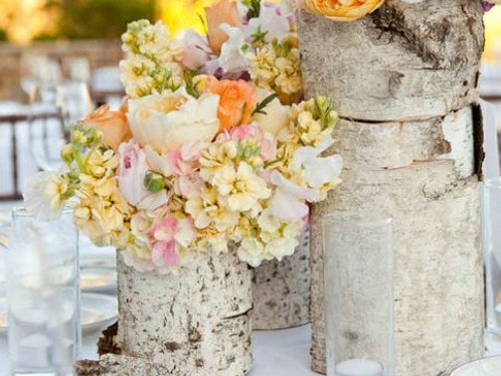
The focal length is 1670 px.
Q: Please estimate how far the birch log vase at (408, 166) lies from the floral arrangement at (200, 143). Round it.
A: About 0.2 metres apart.
Q: 0.36 metres: is the floral arrangement at (200, 143) wider than that?
A: no
